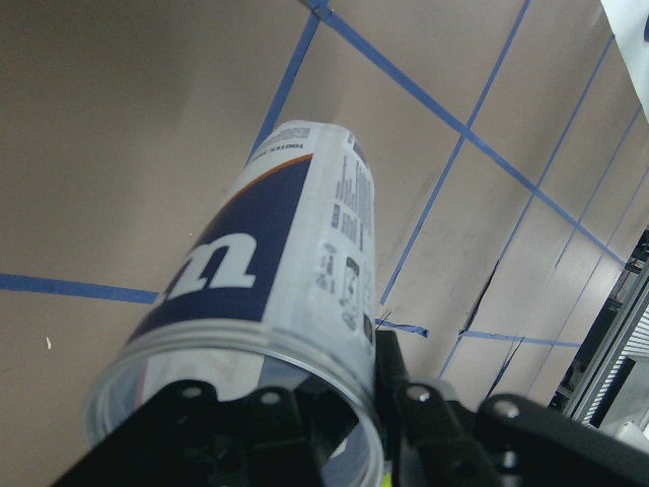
point 402,198 distance to camera: 49.2 centimetres
point 481,27 distance to camera: 46.3 centimetres
point 312,67/point 493,135 farther from lens: Point 493,135
point 426,213 depth estimate: 53.3 centimetres
measured depth of point 471,177: 56.2 centimetres
point 332,264 camera depth: 15.1 centimetres
dist point 481,27 to point 426,213: 19.5 centimetres
